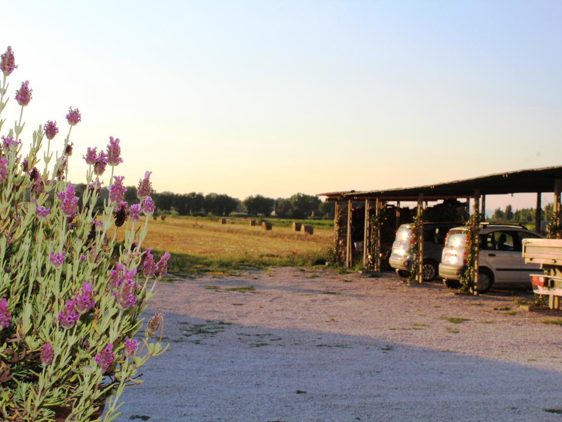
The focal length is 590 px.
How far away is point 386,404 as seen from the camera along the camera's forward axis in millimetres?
5954

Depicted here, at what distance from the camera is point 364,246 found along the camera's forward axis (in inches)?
895

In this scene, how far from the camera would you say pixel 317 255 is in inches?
1001

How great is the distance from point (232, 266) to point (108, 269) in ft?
65.6

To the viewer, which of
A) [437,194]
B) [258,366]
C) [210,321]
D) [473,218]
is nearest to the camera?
[258,366]

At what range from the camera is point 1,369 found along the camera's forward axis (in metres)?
2.75

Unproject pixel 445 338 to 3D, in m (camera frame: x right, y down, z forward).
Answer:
(2.68, 2.08, 9.72)

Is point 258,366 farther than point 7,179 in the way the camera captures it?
Yes

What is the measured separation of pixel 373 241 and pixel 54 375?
64.2ft

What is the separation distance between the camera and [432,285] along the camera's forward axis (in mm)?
17708

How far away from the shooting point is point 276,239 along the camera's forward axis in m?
43.4

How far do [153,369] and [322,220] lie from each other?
68.2 metres

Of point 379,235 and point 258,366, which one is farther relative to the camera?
point 379,235

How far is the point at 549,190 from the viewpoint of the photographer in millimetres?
18112

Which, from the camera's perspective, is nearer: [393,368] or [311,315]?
[393,368]

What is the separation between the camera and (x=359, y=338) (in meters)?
9.63

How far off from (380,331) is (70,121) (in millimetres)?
8203

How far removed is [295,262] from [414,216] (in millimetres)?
6418

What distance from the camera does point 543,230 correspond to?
19.2 m

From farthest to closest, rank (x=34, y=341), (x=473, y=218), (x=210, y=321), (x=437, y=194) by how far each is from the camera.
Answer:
(x=437, y=194) → (x=473, y=218) → (x=210, y=321) → (x=34, y=341)

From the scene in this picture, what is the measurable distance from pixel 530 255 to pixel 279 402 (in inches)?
332

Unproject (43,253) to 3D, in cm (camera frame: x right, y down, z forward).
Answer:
(-117, 21, 292)

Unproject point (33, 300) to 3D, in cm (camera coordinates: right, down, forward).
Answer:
(-119, 43, 285)
